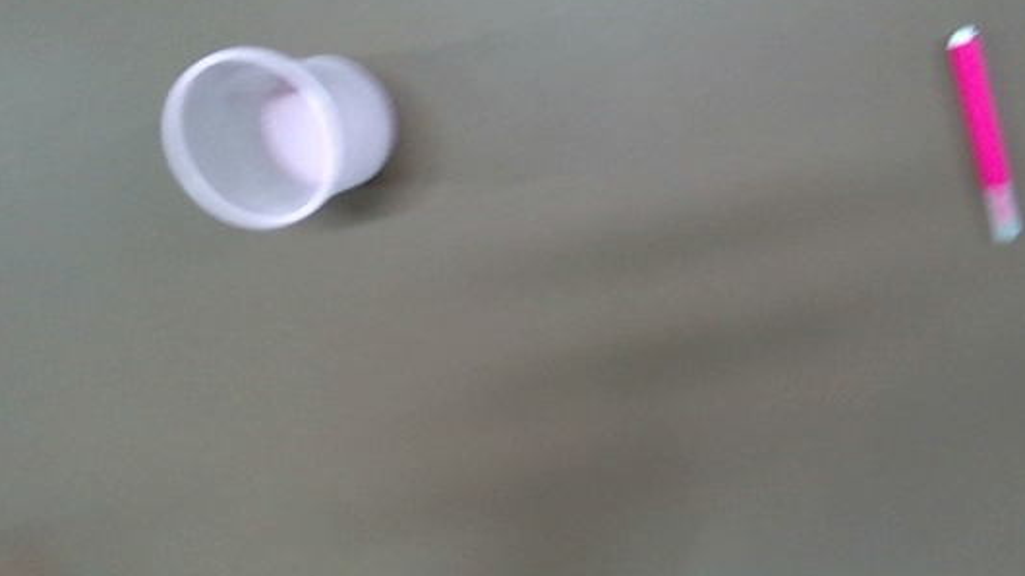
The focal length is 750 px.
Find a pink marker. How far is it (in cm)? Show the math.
Location: (967, 60)
Edges: (960, 29), (1007, 241)
Apparent span = √((1007 - 960)² + (241 - 29)²) = 217 px
True span ≈ 13.6 cm
Depth = focal length × true span / apparent span = 750 × 13.6 / 217 = 47.0 cm
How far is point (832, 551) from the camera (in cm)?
56.6
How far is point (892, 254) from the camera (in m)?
0.488
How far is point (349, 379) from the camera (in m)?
0.534
